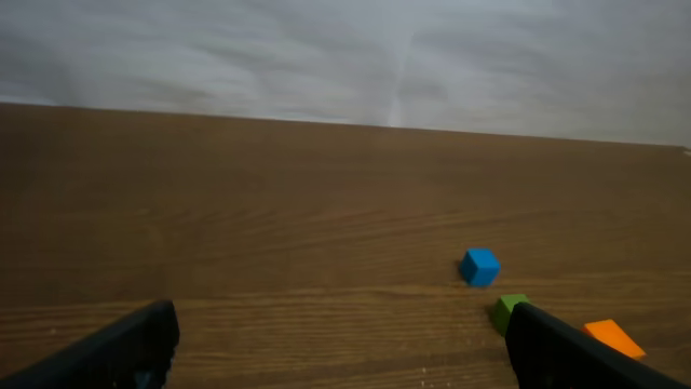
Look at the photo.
Suppose the gripper picks items starting from the bottom of the frame and working up. Which of the orange cube seen at (603, 330) or the blue cube seen at (481, 266) does it pick first?
The orange cube.

Switching this landscape shot to portrait by rotating it 90 degrees to the right, is the orange cube seen at (603, 330) above or below the blue cube seen at (481, 266)?
Below.

If a laser dot intended for the blue cube seen at (481, 266) fell on the orange cube seen at (603, 330), would the dot be off to the left or right of where it should be?
Right.

